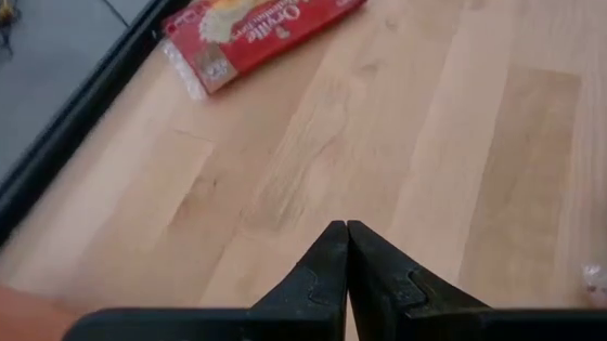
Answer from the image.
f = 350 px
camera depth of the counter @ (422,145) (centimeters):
24
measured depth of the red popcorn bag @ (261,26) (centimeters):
30
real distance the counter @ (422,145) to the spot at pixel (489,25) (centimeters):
13
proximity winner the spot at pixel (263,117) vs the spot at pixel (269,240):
spot at pixel (269,240)
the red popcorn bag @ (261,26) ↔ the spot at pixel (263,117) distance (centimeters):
9
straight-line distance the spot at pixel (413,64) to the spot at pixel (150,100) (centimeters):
22
